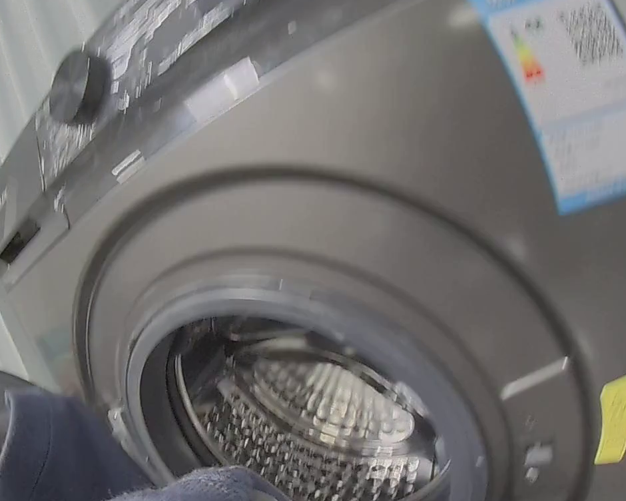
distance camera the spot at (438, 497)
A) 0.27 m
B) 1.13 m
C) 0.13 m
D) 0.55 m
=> A
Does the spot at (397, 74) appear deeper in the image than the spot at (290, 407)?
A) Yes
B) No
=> B
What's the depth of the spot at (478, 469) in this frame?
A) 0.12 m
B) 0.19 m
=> B
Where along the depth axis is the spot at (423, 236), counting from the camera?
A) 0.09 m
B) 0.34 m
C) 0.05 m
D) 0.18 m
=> D
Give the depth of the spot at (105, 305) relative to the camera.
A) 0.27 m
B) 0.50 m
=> A
